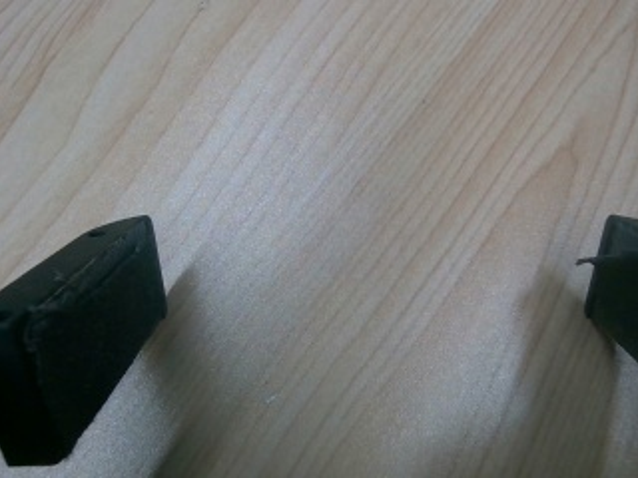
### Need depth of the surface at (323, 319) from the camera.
9.4cm.

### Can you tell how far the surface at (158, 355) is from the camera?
9.3cm.

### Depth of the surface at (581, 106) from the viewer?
11.2cm.

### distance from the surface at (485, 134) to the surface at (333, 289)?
5.7cm.

